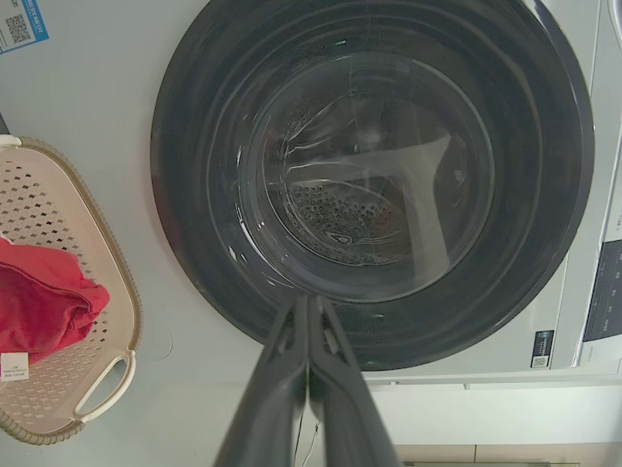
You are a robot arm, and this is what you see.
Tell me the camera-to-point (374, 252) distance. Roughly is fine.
488 mm
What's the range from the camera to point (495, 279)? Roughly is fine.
423 mm
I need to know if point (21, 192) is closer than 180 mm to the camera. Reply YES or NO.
NO
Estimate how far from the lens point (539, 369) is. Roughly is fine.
486 mm
